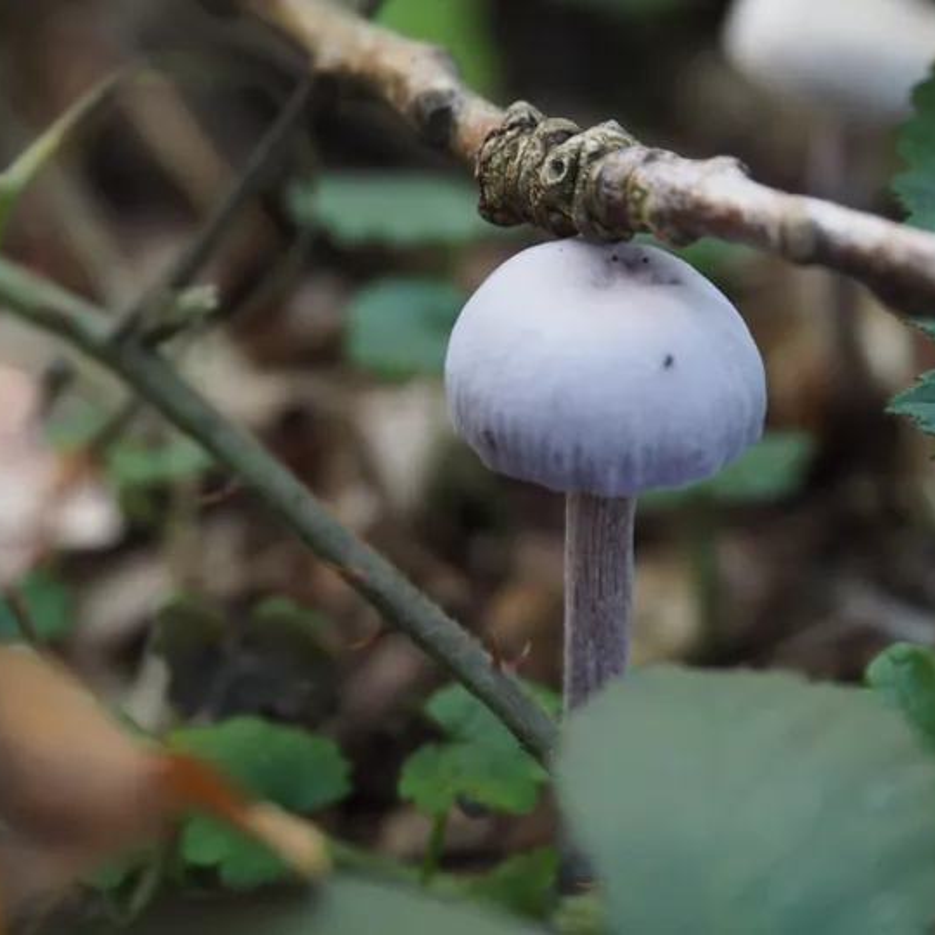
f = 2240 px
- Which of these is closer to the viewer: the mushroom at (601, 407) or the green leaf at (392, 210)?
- The mushroom.
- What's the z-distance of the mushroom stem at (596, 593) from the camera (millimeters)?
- 172 mm.
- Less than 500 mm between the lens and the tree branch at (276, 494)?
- Yep.
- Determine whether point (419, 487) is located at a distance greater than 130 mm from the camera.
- Yep.
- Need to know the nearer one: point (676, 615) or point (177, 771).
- Point (177, 771).
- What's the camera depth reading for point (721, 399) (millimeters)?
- 152 mm.
